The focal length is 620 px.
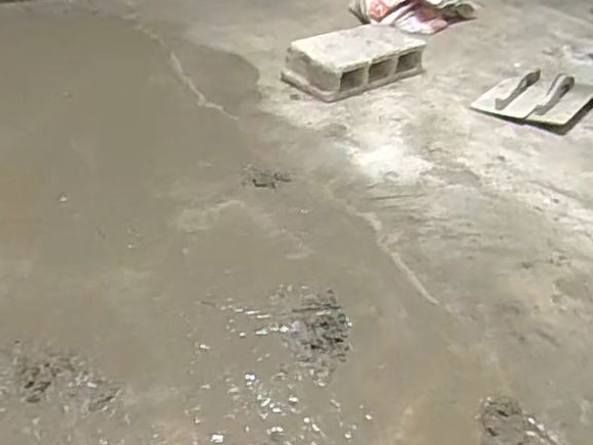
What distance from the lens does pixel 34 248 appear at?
101.4cm

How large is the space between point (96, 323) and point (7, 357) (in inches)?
4.66

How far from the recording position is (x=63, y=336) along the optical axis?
866 mm

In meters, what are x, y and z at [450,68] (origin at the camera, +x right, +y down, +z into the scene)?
(0.460, -0.459, 1.828)

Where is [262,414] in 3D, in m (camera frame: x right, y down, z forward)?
(-0.043, 0.245, 0.791)

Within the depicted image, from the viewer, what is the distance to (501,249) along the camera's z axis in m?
1.115

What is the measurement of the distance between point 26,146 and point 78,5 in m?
0.838

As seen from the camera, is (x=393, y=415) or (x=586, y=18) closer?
(x=393, y=415)

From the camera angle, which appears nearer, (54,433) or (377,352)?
(54,433)

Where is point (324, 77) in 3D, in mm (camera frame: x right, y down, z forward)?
(70, -367, 1560)

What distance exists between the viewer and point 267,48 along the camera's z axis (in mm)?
1813

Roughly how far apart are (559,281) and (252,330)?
53.3 cm

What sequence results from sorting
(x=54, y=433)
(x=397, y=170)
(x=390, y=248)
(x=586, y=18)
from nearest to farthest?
(x=54, y=433) → (x=390, y=248) → (x=397, y=170) → (x=586, y=18)

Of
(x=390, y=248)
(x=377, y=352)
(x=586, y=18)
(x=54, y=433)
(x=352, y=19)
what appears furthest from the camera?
(x=586, y=18)

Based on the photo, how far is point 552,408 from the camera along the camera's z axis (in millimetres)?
822

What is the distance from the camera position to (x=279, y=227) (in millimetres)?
1104

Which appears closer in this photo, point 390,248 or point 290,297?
point 290,297

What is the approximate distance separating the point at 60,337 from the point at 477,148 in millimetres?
967

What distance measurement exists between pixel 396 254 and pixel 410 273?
0.055m

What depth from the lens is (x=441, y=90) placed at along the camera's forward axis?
165.9 cm

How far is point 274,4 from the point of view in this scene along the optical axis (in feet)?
7.460

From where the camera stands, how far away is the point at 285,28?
1912 mm

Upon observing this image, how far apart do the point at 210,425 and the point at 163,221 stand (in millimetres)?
449
